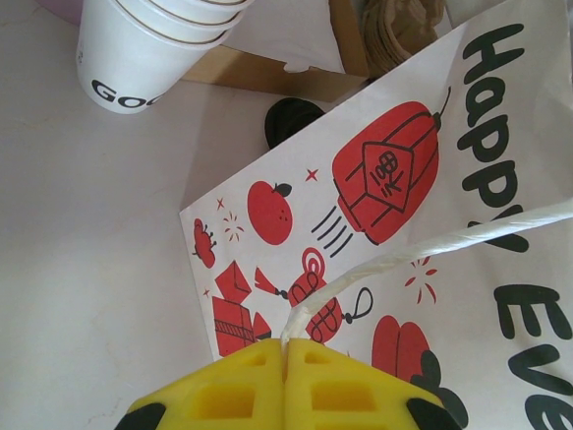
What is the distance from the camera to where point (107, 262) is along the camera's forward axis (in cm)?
26.2

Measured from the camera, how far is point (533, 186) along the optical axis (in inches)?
4.95

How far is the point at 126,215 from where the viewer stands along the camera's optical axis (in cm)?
27.8

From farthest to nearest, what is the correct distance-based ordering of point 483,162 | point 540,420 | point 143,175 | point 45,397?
point 143,175, point 45,397, point 483,162, point 540,420

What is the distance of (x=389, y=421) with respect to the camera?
58mm

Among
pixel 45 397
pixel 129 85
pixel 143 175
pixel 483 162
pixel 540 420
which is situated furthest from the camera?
pixel 143 175

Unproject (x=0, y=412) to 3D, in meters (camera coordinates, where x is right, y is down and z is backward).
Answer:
(-0.157, 0.108, -0.207)

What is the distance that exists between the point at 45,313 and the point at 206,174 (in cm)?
15.8

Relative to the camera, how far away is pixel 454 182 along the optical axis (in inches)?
5.75

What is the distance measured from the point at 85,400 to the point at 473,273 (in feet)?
0.76

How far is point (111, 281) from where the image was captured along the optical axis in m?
0.26

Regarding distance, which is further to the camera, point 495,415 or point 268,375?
point 495,415

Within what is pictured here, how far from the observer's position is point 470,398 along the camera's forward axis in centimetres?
13.3

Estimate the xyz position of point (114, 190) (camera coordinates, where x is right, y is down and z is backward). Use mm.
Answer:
(-125, -18, -278)

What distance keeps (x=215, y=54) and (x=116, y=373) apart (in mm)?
245

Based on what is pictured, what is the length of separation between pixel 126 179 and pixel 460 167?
232 mm

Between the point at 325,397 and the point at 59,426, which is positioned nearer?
the point at 325,397

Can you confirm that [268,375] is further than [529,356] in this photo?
No

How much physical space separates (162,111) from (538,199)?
27.9 centimetres

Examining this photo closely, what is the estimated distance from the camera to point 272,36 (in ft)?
1.25

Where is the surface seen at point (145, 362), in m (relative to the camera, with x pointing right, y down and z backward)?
(-0.096, 0.100, -0.260)

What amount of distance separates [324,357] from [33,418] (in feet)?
0.72

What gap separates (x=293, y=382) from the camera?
70mm
